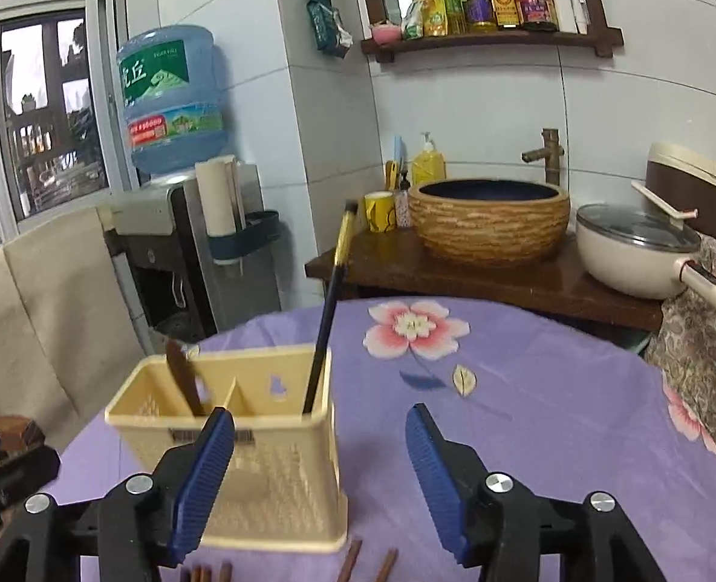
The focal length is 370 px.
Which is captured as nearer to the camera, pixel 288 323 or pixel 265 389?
pixel 265 389

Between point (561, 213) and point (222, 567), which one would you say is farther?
point (561, 213)

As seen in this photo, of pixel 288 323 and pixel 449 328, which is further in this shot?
pixel 288 323

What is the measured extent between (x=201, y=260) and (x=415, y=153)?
71.7 centimetres

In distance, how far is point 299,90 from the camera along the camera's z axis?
31.22 inches

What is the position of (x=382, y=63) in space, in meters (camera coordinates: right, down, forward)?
(0.094, -0.722, 1.019)

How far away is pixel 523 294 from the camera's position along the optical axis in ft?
2.093

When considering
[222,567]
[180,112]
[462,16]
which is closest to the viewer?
[222,567]

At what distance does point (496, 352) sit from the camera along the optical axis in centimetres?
46.6

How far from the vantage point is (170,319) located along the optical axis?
1.009 m

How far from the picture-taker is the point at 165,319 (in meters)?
1.005

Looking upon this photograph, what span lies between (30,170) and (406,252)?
1.083 m

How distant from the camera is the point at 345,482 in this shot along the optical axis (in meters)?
0.308

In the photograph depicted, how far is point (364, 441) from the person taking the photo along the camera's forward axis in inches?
13.90

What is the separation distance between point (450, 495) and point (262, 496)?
18.1cm

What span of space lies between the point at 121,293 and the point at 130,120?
19.77 inches

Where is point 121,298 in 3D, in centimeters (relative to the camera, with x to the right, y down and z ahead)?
(-68.8, 1.3, 93.2)

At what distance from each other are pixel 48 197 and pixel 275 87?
0.717 metres

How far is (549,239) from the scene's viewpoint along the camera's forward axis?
68.7 cm

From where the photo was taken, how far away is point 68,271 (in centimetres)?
77.6

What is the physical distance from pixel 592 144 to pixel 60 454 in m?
1.751

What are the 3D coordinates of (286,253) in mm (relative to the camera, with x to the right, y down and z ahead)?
(-193, -102, 996)

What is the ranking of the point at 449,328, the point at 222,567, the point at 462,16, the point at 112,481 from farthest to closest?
the point at 462,16 > the point at 449,328 > the point at 112,481 > the point at 222,567
